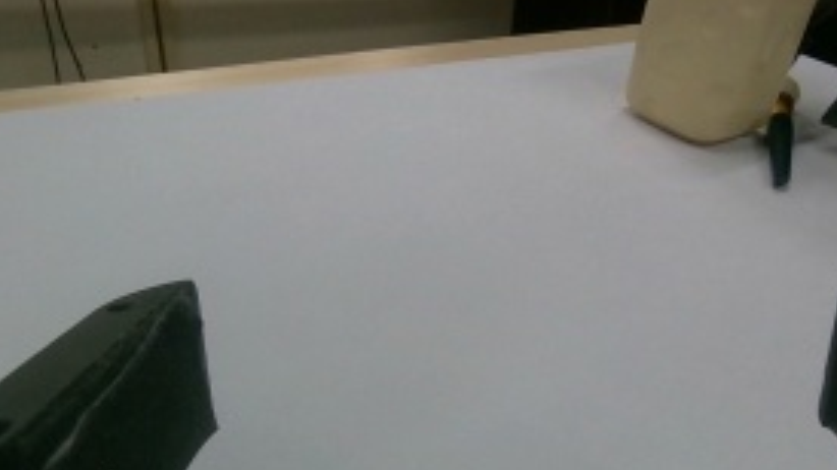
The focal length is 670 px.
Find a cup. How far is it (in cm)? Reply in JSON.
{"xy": [725, 16], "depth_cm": 38.9}
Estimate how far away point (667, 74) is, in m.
0.43
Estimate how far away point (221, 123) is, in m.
0.39
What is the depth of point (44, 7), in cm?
125.1
